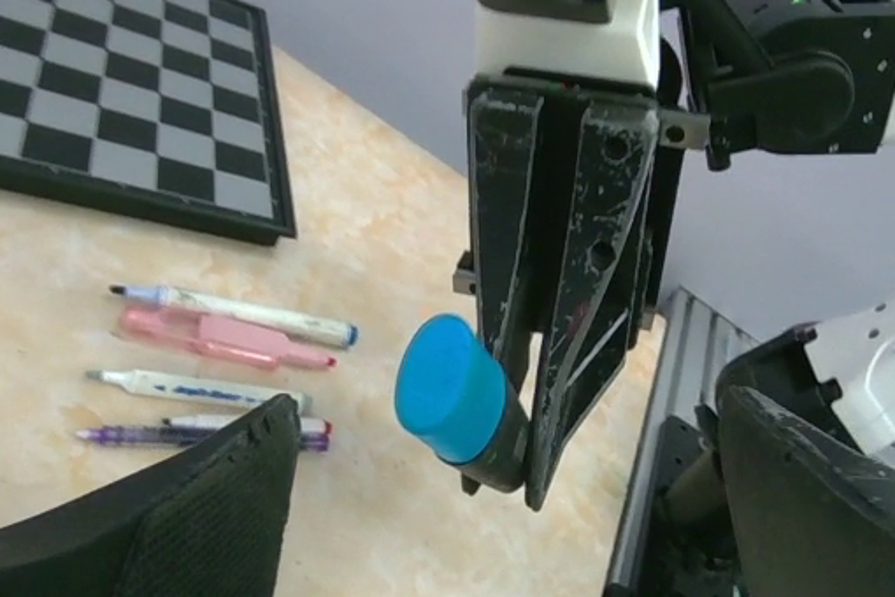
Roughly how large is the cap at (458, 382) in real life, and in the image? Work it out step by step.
True span: about 2.4 cm
Opposite edges: (409, 432), (487, 354)
Span in pixels = sqrt((487 - 409)^2 + (432 - 354)^2) = 110 px
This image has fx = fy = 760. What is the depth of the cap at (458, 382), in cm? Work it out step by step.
Distance = focal length * true span / span in pixels = 760 * 2.4 / 110 = 16.6 cm
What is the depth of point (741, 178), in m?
0.71
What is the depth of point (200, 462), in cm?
10.4
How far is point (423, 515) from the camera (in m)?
0.42
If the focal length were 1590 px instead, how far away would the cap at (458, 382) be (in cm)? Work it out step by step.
Distance = focal length * true span / span in pixels = 1590 * 2.4 / 110 = 34.7 cm
